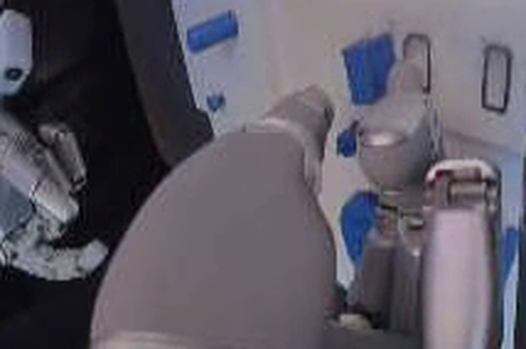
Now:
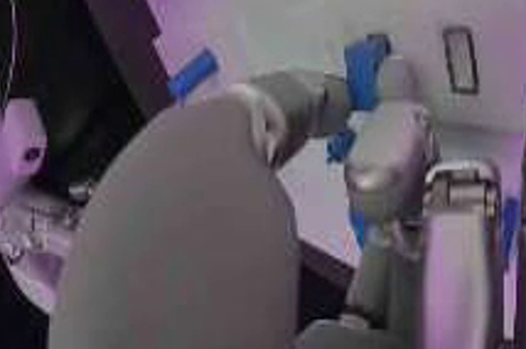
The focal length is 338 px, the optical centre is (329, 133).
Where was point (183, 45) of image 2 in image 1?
[204, 3]
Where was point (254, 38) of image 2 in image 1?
[285, 12]
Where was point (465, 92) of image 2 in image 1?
[494, 110]
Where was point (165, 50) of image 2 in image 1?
[183, 4]
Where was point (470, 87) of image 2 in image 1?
[499, 106]
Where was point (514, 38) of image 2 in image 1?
out of view
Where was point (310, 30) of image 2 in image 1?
[349, 18]
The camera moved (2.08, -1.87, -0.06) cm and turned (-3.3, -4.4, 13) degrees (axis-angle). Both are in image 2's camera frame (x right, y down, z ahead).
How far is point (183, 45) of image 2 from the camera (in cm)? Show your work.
Same point in image 1: (204, 3)
Lens distortion: too large to triangulate
Estimated depth: about 28.1 cm
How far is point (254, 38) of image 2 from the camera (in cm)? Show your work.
Same point in image 1: (285, 12)
Lens distortion: too large to triangulate
Estimated depth: about 20.8 cm
